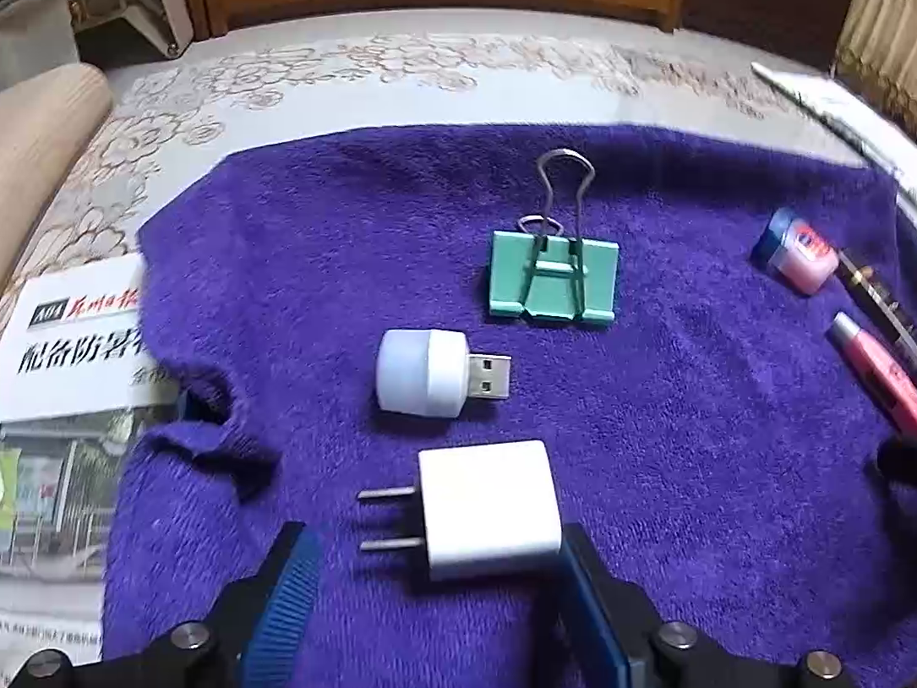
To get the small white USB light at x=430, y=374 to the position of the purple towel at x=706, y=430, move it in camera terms 8.5 cm to the right, 1.6 cm down and 1.6 cm forward.
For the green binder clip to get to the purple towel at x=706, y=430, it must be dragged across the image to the right.
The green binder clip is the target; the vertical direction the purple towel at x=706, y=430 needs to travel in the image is up.
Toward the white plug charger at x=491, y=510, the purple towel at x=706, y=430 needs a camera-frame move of 7.2 cm to the left, 1.4 cm down and 3.9 cm back.
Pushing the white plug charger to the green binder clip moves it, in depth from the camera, farther
